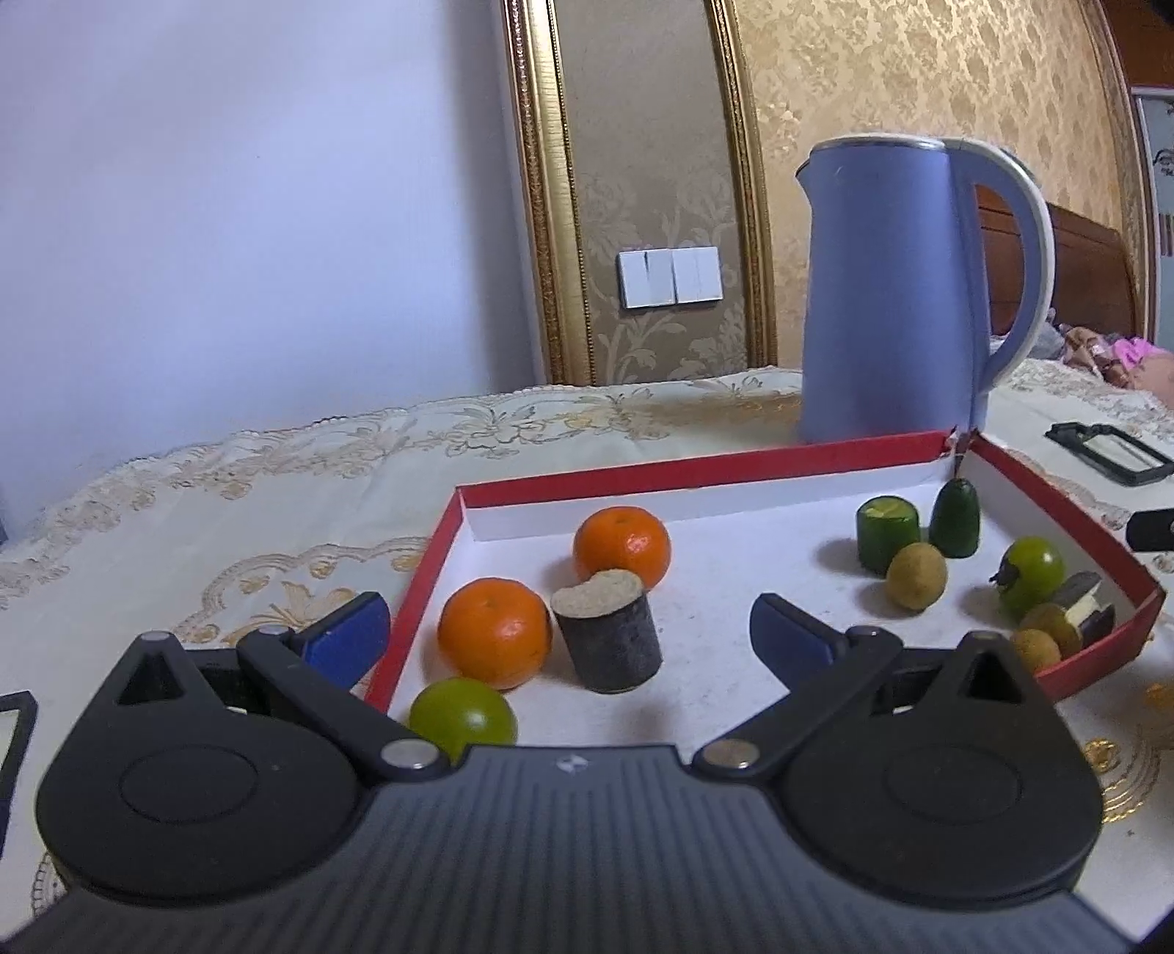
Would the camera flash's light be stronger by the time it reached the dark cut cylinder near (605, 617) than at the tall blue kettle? Yes.
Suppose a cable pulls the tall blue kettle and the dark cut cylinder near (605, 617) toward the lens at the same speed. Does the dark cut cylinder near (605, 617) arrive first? Yes.
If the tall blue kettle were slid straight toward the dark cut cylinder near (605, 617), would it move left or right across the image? Left.
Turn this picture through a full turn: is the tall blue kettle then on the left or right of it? Right.
